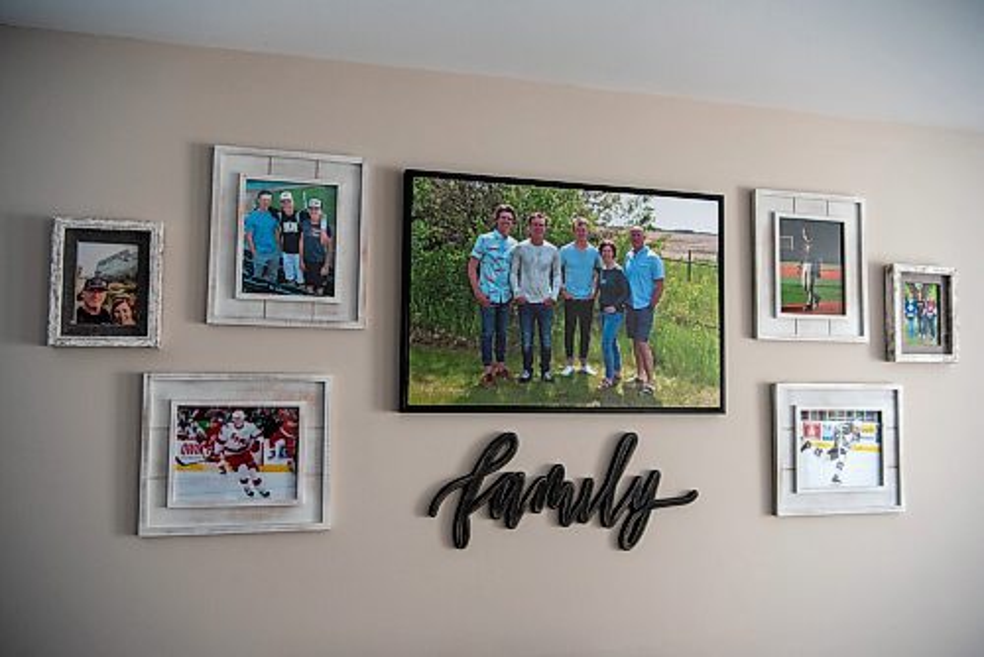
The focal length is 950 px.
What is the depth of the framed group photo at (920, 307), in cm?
336.3
